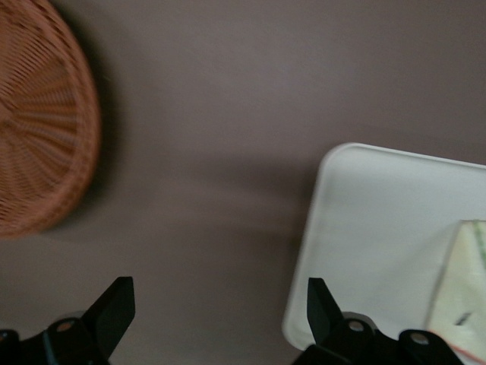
[request] How should the TCP move, along its own three axes, to reach the basket seen at (38, 122)? [centimetres] Use signs: + is left and up and forward.
[reply] (23.0, 9.6, 20.1)
